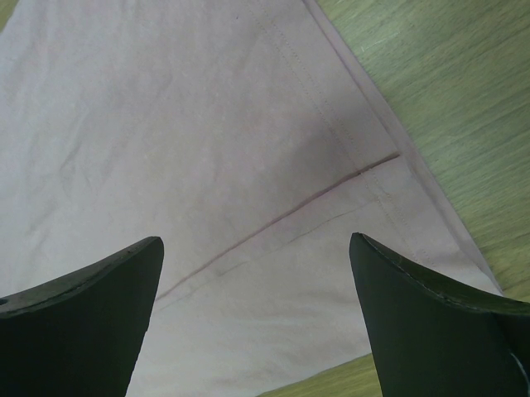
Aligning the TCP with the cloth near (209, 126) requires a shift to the left.
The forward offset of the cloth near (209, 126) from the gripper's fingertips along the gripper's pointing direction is 4 in.
